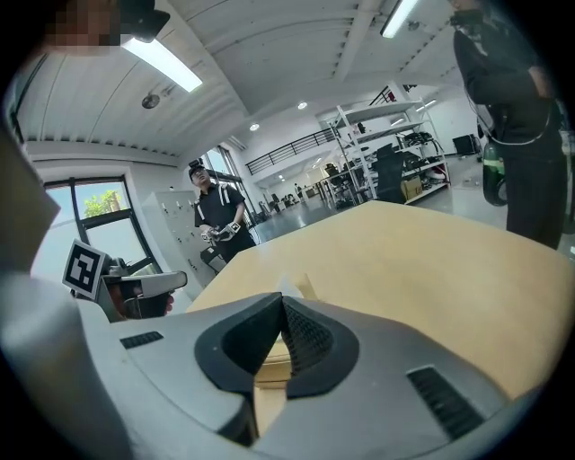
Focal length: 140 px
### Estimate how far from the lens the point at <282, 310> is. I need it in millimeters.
99mm

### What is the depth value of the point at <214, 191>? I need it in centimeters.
116.1cm

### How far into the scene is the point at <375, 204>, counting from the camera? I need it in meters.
0.692m

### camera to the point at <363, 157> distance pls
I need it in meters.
1.707m

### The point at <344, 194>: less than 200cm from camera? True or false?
false

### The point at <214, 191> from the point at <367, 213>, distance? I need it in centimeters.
123.1cm

